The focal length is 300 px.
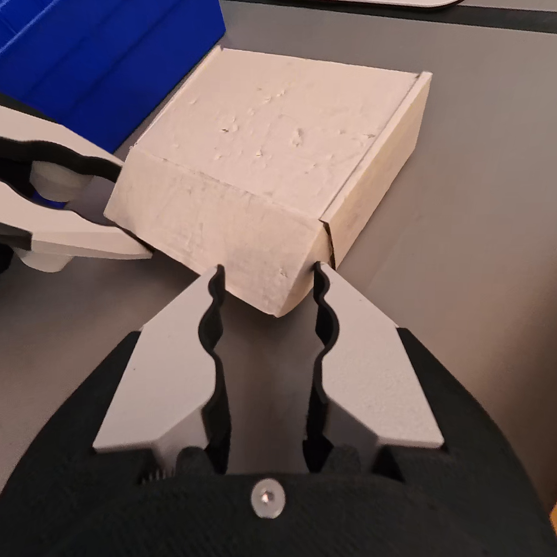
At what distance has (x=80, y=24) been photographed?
230 millimetres

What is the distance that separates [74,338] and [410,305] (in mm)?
233

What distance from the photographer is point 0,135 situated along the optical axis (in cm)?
16.7

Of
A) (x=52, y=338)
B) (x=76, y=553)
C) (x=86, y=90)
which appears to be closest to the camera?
(x=76, y=553)

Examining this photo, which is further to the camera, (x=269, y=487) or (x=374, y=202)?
(x=374, y=202)

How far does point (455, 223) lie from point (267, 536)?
0.191 metres

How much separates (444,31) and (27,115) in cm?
31.5

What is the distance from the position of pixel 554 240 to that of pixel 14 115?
1.038 ft

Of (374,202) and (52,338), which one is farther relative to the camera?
(52,338)

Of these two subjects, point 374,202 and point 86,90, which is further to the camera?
point 86,90

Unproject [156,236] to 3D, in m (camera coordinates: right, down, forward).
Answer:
(-0.075, -0.025, 0.181)

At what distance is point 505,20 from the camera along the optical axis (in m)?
0.245

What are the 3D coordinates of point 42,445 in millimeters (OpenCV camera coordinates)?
(-50, 35, 59)

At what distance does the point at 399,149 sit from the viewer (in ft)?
0.584

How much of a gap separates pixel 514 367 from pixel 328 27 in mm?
328

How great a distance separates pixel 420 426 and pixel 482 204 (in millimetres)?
169

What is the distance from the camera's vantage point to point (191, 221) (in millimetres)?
171

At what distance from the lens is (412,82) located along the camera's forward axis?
16.5 centimetres

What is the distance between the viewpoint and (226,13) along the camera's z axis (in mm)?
359

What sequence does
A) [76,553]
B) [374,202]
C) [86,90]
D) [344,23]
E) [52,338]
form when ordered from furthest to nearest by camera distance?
[344,23]
[86,90]
[52,338]
[374,202]
[76,553]

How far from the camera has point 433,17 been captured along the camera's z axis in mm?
268

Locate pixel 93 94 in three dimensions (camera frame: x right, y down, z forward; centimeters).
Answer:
(-16.0, -15.7, 26.0)

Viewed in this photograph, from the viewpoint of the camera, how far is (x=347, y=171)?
0.494ft
